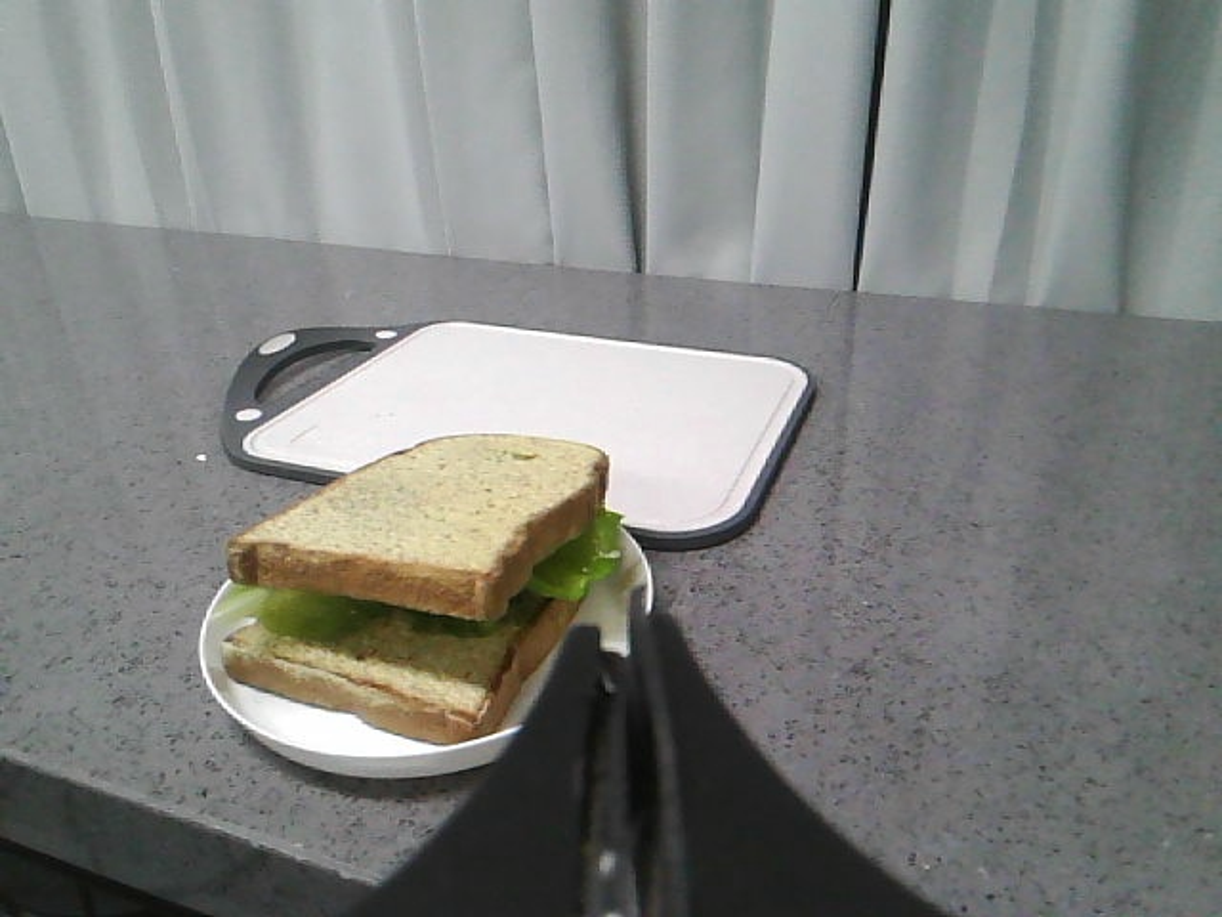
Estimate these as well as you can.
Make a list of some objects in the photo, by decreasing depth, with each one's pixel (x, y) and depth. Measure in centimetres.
- white cutting board: [692, 438]; 55.3 cm
- white plate: [333, 742]; 34.6 cm
- sandwich: [417, 593]; 32.4 cm

